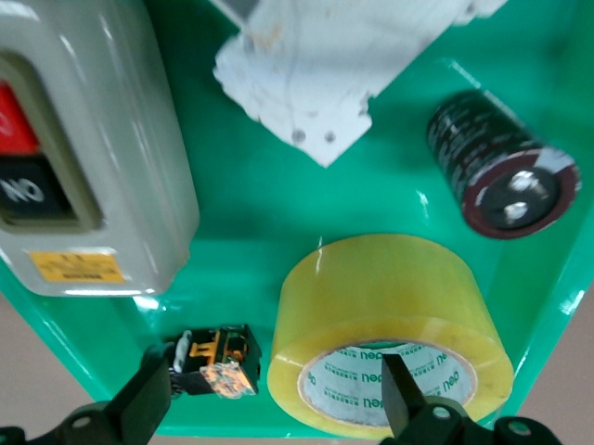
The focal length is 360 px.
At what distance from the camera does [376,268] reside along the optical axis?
0.504ft

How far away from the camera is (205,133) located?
140mm

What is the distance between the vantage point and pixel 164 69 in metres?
0.12

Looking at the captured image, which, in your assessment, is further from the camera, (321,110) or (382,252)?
(382,252)

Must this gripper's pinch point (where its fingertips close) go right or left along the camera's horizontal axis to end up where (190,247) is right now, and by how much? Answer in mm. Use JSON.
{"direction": "left", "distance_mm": 44}

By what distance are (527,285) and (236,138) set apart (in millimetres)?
142

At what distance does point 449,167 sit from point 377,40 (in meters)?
0.04

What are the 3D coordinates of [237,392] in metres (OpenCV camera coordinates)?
(-0.037, 0.098, 0.211)

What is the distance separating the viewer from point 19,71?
0.274 ft

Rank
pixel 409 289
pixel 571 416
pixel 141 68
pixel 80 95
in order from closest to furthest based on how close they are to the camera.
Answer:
pixel 80 95 → pixel 141 68 → pixel 409 289 → pixel 571 416

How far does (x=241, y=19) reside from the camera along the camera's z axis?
0.09 m

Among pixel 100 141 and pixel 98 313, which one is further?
pixel 98 313

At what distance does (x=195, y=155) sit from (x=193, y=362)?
0.399ft

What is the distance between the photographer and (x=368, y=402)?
0.654ft

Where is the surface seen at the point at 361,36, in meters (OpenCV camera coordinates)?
(0.015, -0.046, 0.086)

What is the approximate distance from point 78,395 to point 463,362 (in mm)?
292

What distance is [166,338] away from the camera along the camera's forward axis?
0.746ft

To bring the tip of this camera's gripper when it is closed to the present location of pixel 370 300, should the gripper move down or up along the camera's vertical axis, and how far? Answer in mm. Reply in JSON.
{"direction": "up", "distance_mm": 33}

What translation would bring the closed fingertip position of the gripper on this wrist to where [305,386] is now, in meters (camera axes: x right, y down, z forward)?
(0.013, 0.014, 0.006)

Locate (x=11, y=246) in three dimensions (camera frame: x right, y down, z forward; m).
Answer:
(-0.095, 0.006, 0.117)

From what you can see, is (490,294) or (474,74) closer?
(474,74)

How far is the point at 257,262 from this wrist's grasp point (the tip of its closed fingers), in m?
0.05

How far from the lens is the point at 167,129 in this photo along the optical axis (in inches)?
5.04

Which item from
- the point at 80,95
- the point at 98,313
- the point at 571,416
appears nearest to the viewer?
the point at 80,95

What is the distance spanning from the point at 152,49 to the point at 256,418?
0.23m

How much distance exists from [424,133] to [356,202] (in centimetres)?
3.9

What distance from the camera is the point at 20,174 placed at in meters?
0.10
